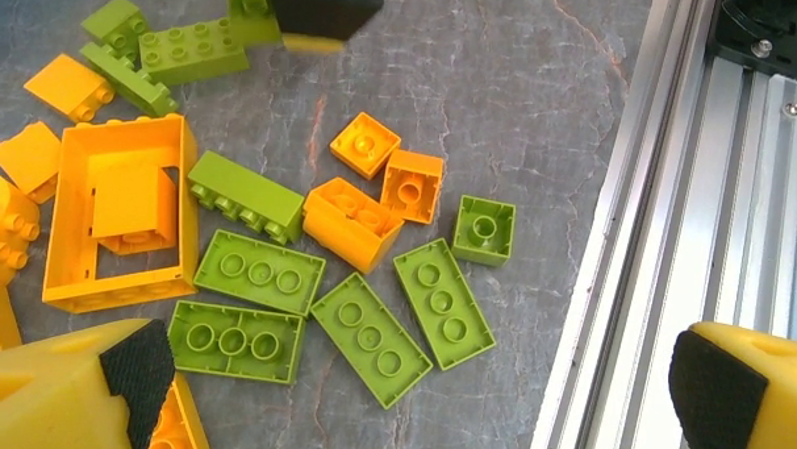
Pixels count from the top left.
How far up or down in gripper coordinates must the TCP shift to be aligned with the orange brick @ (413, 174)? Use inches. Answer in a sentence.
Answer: The gripper's vertical error to the orange brick @ (413, 174), expressed in its own frame, is 2.8 inches down.
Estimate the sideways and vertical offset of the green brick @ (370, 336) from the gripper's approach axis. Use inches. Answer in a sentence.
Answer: The sideways and vertical offset from the gripper's axis to the green brick @ (370, 336) is 1.0 inches to the left and 5.2 inches down.
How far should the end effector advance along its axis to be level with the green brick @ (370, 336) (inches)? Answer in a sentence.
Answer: The axial distance from the jaws to the green brick @ (370, 336) is 5.2 inches.
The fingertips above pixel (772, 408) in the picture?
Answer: Yes.
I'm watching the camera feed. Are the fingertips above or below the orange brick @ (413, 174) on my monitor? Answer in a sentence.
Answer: In the shot, the fingertips are below the orange brick @ (413, 174).
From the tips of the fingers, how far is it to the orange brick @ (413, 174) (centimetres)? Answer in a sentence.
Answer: The distance from the fingertips to the orange brick @ (413, 174) is 21.1 centimetres.
